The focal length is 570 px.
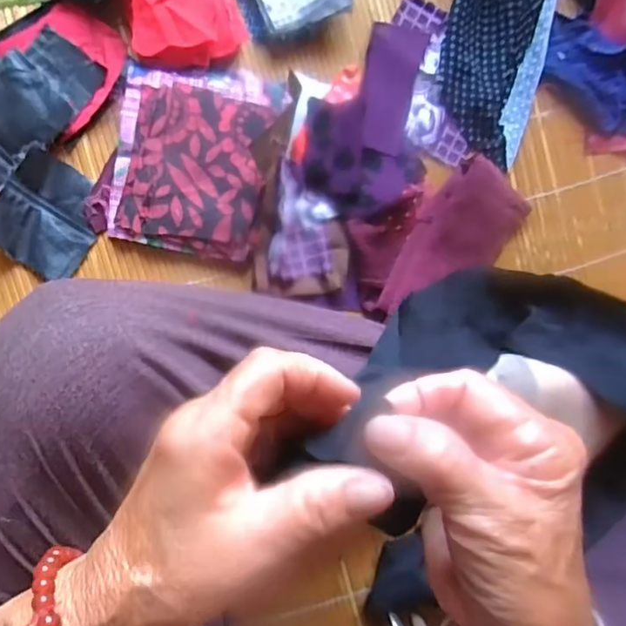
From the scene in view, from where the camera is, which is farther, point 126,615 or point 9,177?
point 9,177

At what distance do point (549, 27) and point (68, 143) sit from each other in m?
0.377

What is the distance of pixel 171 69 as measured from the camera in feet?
1.357

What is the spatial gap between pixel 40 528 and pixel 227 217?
244 mm

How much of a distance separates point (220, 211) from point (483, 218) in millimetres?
205

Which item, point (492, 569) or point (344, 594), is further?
point (344, 594)

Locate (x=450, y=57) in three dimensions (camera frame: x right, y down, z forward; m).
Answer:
(0.099, -0.190, 0.478)

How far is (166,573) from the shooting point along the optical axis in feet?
0.570

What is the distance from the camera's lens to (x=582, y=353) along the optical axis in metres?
0.464

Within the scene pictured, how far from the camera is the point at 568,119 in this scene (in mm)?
512

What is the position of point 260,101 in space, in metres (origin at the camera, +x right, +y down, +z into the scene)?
(-0.041, -0.148, 0.426)

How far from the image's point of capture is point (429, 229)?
0.461 m

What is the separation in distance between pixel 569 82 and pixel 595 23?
0.147 feet

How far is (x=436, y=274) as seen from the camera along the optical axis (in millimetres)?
457

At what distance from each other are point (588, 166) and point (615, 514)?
0.276 metres

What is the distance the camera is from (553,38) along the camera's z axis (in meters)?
0.511

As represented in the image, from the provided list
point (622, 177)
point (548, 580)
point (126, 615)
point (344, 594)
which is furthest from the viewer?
point (622, 177)

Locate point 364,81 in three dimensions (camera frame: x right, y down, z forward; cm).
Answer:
(3.3, -16.9, 45.8)

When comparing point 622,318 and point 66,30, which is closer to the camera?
point 66,30

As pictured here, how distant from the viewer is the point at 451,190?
0.465 m

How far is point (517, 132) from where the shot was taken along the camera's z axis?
489 millimetres

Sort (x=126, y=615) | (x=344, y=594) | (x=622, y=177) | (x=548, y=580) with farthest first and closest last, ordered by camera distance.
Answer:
(x=622, y=177) > (x=344, y=594) > (x=548, y=580) > (x=126, y=615)

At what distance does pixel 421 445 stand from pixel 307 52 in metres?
0.350
